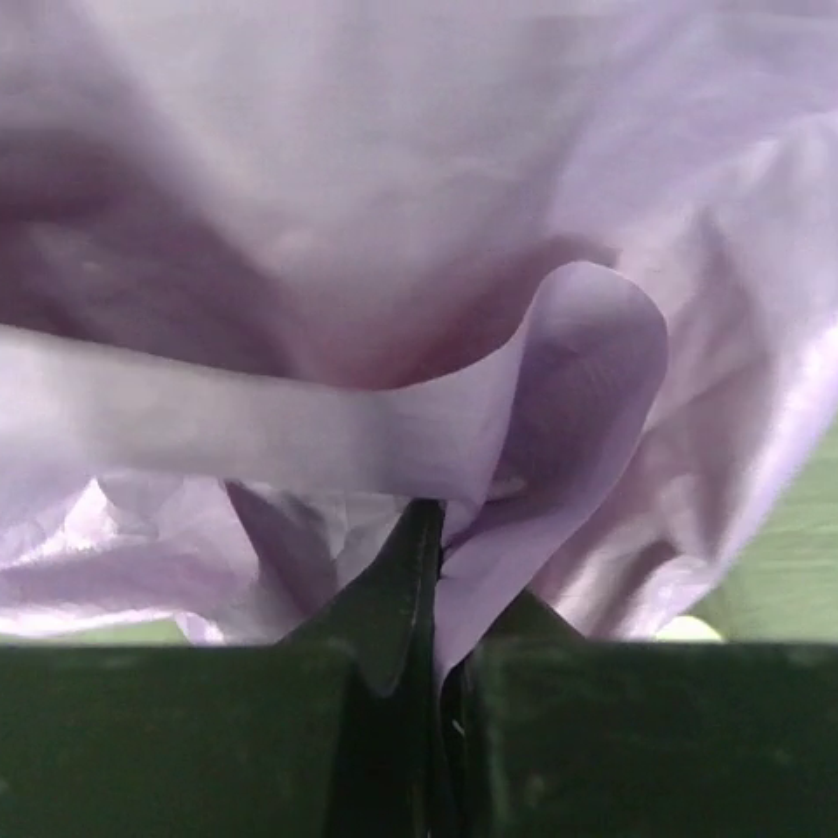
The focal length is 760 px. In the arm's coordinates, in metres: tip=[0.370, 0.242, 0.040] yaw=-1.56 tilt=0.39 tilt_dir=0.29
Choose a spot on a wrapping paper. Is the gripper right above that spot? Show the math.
Wrapping paper: pixel (543, 350)
Where the gripper would land: (452, 453)
Gap right in the image: about 0.018 m
Gap up in the image: about 0.031 m
Image right, in the arm's axes = (cos(yaw), sin(yaw)) = (cos(-1.56), sin(-1.56)) = (0.011, -1.000)
Image up, in the arm's axes = (-sin(yaw), cos(yaw)) = (1.000, 0.011)
Move = gap right * image right + gap up * image up = 0.018 * (0.011, -1.000) + 0.031 * (1.000, 0.011) = (0.031, -0.018) m
New position = tip + move = (0.370, 0.242) + (0.031, -0.018) = (0.401, 0.224) m
Distance to move = sqrt(0.031^2 + (-0.018)^2) = 0.036 m
Lined up (within 0.02 m)? 0.036 >= 0.02, so no
